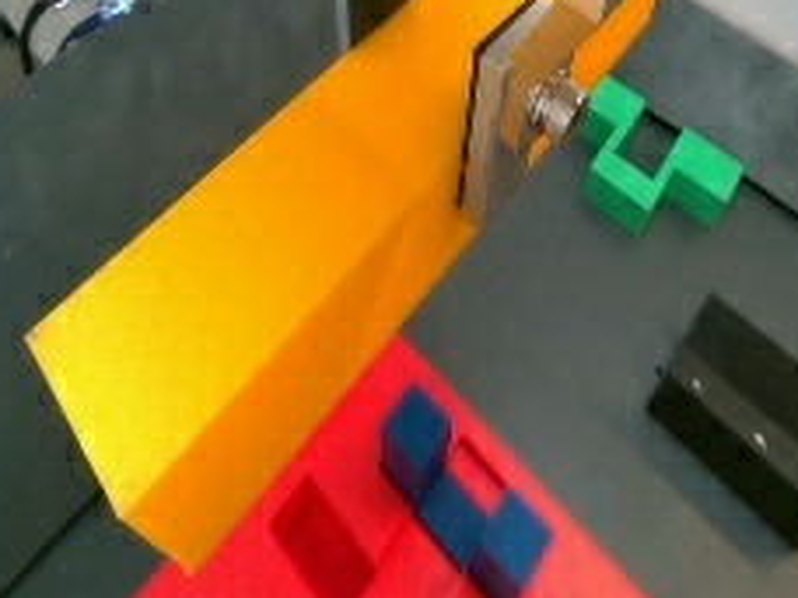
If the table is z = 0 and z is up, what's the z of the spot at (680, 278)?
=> 0 millimetres
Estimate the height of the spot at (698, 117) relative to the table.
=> 19 millimetres
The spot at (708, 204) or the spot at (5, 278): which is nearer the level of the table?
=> the spot at (708, 204)
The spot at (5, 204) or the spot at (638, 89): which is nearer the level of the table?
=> the spot at (638, 89)
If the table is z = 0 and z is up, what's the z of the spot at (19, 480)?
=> 37 millimetres
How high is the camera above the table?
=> 405 millimetres
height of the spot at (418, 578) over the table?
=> 43 millimetres
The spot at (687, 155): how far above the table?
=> 30 millimetres
